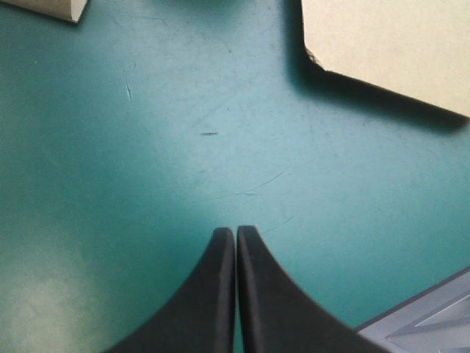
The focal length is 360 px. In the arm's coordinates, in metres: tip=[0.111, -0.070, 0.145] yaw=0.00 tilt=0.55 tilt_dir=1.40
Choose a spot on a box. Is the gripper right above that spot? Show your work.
Box: at (389, 44)
Where the gripper would land: (221, 242)
Error right in the picture ≈ 0.105 m
Error up in the picture ≈ 0.115 m
Picture right, in the arm's axes = (cos(yaw), sin(yaw)) = (cos(0.00), sin(0.00)) = (1.000, 0.000)
Picture up, in the arm's axes = (-sin(yaw), cos(yaw)) = (0.000, 1.000)
Move = error right × picture right + error up × picture up = 0.105 × (1.000, 0.000) + 0.115 × (0.000, 1.000) = (0.105, 0.115) m
Target = tip + move = (0.111, -0.070) + (0.105, 0.115) = (0.216, 0.045) m
Distance to move = √(0.105² + 0.115²) = 0.156 m
Lined up (within 0.02 m)? 0.156 ≥ 0.02, so no
